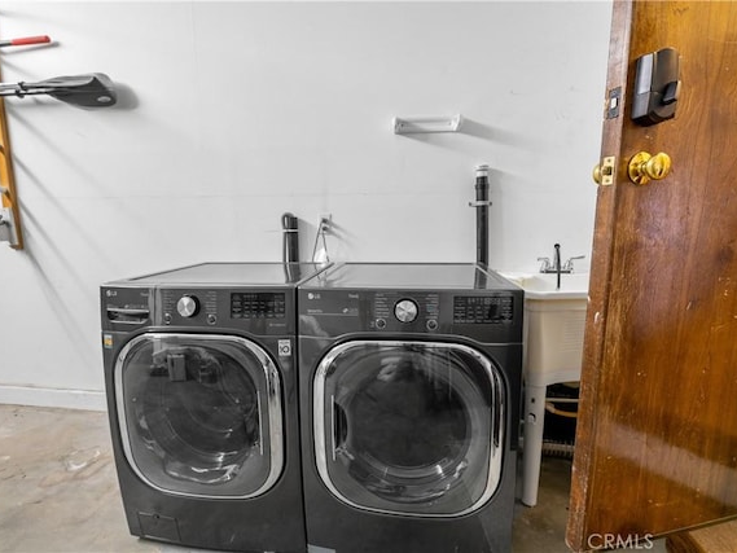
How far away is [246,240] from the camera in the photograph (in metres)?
1.76

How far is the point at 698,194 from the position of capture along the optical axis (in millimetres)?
839

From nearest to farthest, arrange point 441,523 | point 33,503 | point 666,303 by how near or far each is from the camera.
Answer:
1. point 666,303
2. point 441,523
3. point 33,503

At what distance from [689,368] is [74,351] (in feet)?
9.05

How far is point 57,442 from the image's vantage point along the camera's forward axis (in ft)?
5.49

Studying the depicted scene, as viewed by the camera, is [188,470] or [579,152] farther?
[579,152]

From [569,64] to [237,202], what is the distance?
1.68 m

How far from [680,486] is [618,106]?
1002 mm

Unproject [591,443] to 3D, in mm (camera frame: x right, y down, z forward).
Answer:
(556, 420, 874)

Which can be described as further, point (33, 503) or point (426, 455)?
point (33, 503)

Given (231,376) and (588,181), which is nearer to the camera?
(231,376)

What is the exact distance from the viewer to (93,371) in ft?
6.38

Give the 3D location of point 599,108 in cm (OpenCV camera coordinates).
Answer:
(103, -76, 157)

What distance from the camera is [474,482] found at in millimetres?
1020

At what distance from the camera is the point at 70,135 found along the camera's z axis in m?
1.75

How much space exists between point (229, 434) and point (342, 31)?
1.74 m

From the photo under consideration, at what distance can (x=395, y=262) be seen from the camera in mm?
1704

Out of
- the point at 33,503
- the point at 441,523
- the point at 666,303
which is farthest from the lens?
the point at 33,503

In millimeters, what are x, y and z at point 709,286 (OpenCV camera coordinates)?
(845, 26, 877)

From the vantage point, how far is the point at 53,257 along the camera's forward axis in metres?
1.86

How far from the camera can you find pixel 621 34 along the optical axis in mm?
747

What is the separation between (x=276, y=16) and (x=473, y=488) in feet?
6.79

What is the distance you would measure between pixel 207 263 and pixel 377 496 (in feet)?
4.31
